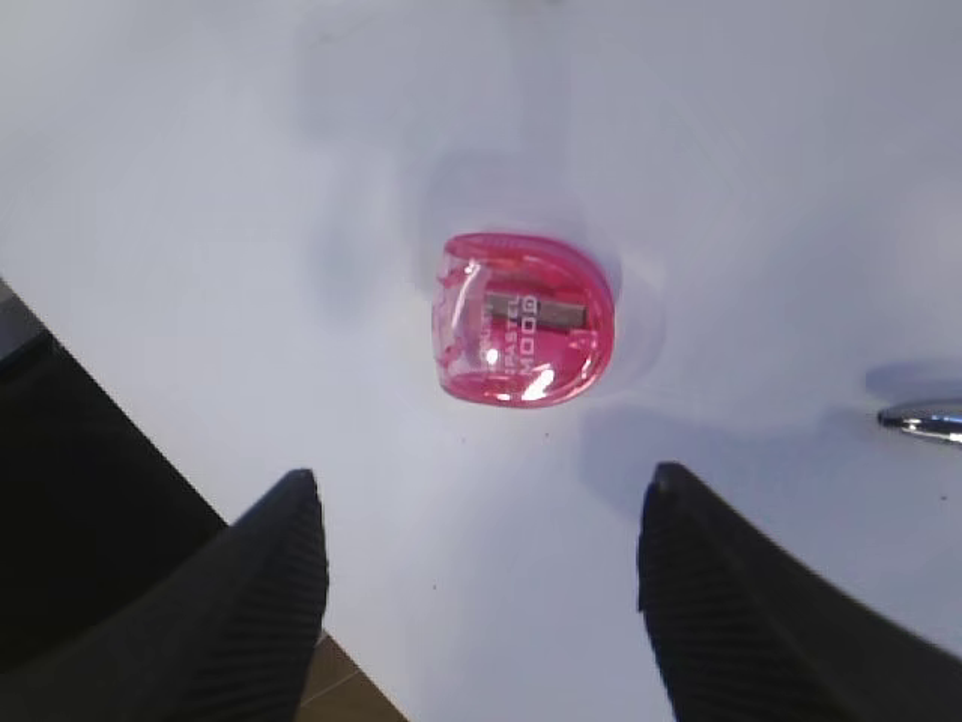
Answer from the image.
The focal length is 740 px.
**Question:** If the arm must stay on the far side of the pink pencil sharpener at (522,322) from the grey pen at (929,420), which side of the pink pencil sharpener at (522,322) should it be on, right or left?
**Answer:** left

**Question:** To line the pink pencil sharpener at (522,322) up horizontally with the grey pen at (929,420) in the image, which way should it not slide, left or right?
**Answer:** left

